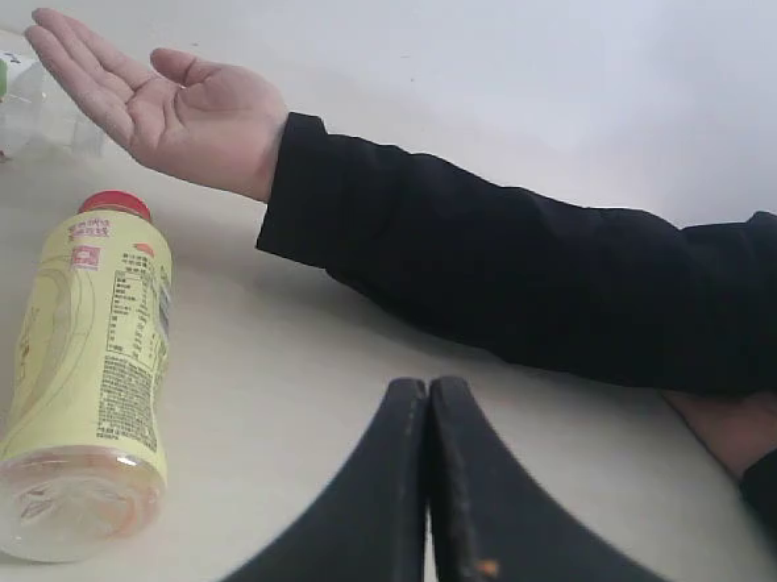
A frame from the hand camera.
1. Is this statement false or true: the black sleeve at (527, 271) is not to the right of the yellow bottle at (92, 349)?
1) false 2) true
1
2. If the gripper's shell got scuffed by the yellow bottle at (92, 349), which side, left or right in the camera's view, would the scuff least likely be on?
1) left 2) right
2
